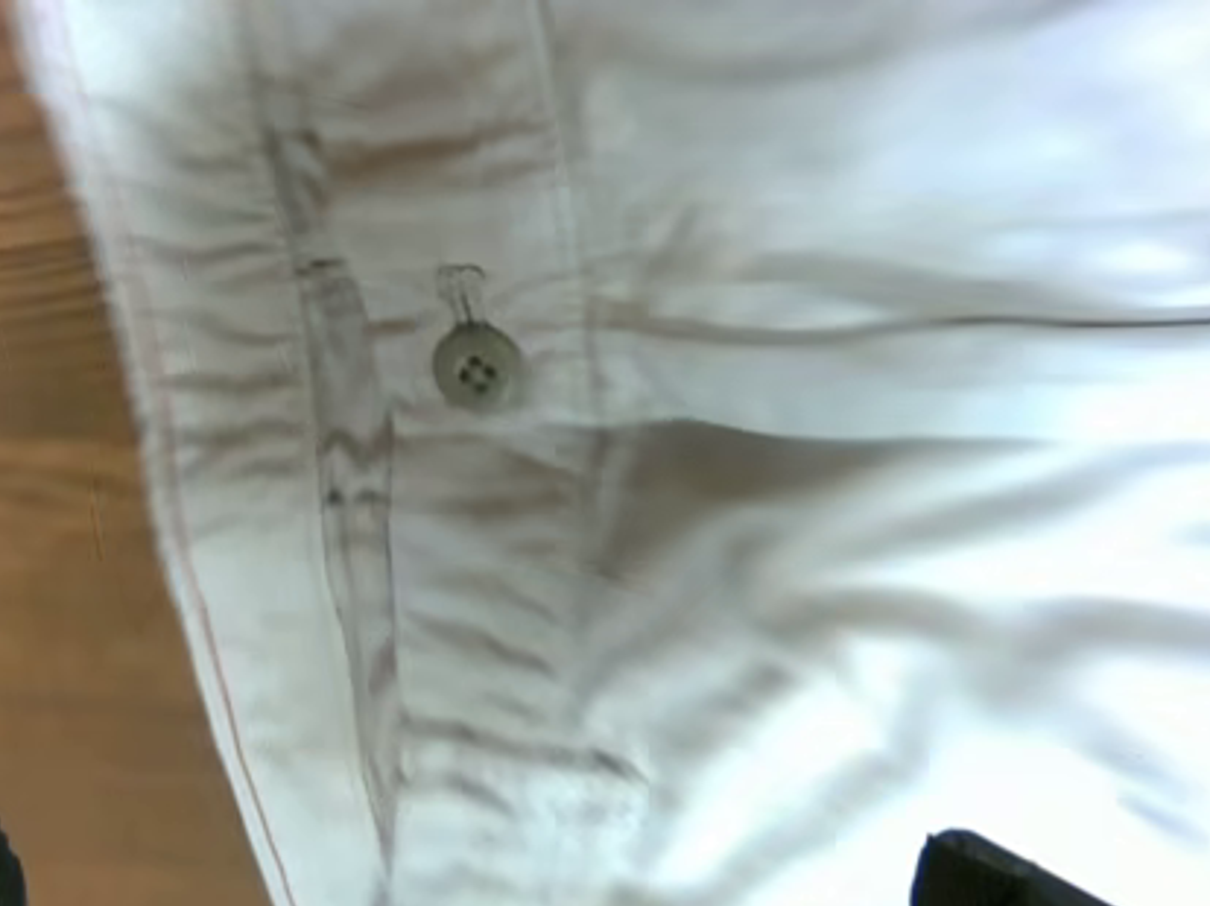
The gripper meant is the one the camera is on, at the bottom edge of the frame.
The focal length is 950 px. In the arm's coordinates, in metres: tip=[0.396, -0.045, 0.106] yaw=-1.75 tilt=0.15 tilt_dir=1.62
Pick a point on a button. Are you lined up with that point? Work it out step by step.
Button: pixel (477, 355)
Spot straight below the gripper: (542, 445)
Gap right in the image ≈ -0.013 m
Gap up in the image ≈ 0.018 m
Image right, in the arm's axes = (cos(yaw), sin(yaw)) = (cos(-1.75), sin(-1.75)) = (-0.178, -0.984)
Image up, in the arm's axes = (-sin(yaw), cos(yaw)) = (0.984, -0.178)
Move = gap right · image right + gap up · image up = -0.013 · (-0.178, -0.984) + 0.018 · (0.984, -0.178) = (0.020, 0.010) m
Target = tip + move = (0.396, -0.045) + (0.020, 0.010) = (0.416, -0.035) m
Length of the move = √(0.020² + 0.010²) = 0.022 m
Lined up (within 0.02 m)? 0.022 ≥ 0.02, so no
